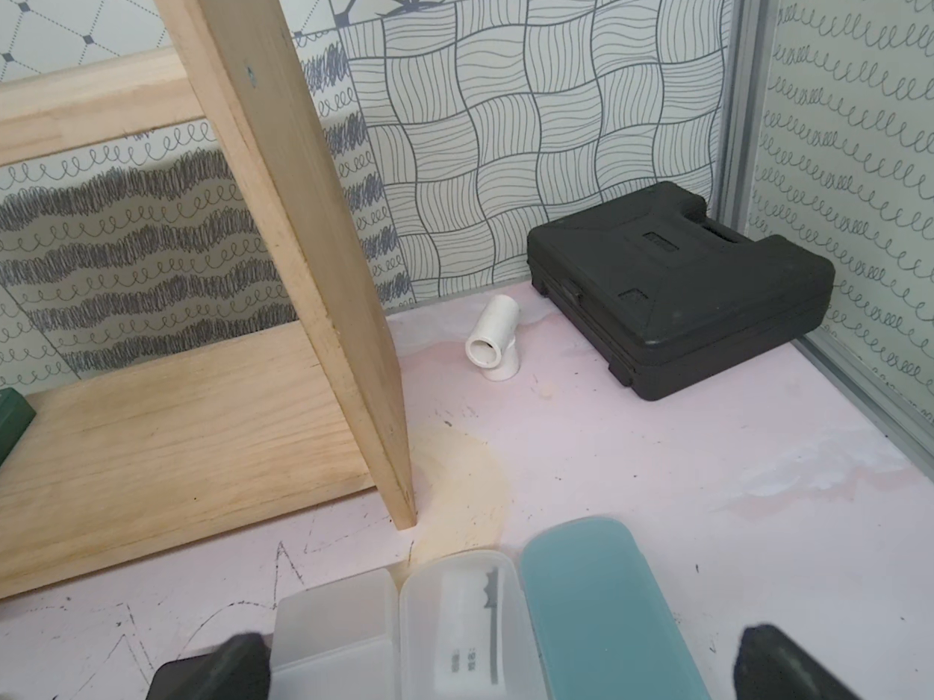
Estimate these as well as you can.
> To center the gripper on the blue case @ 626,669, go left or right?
Right
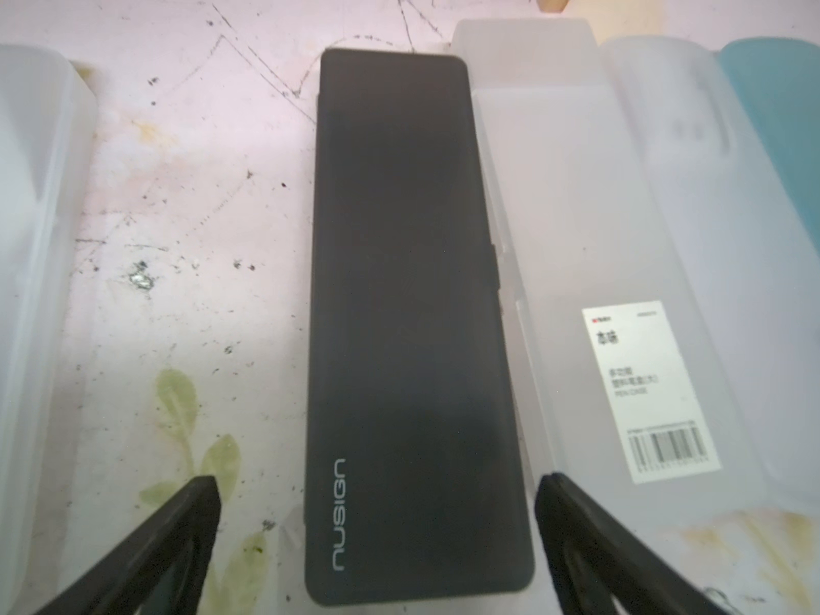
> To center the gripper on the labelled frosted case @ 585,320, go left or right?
Right
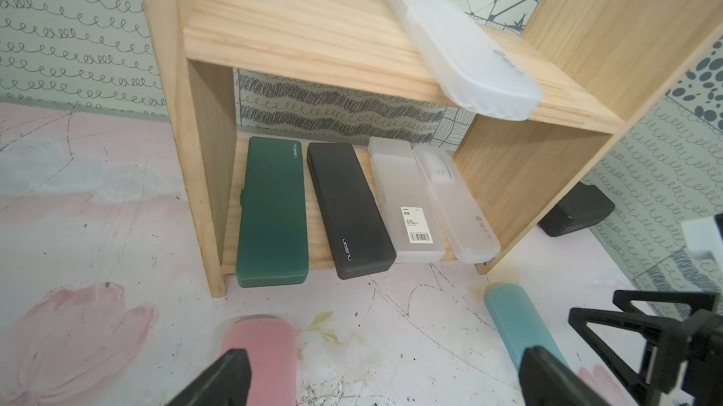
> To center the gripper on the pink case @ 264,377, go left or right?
Left
